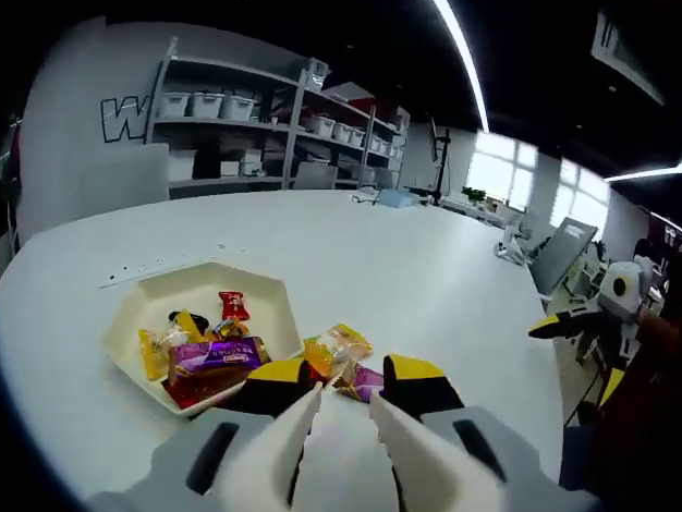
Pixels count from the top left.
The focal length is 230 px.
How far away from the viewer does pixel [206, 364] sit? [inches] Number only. 5.1
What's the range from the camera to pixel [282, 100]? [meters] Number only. 2.396
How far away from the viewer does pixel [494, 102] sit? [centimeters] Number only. 285.2
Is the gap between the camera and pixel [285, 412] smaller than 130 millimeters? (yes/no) yes
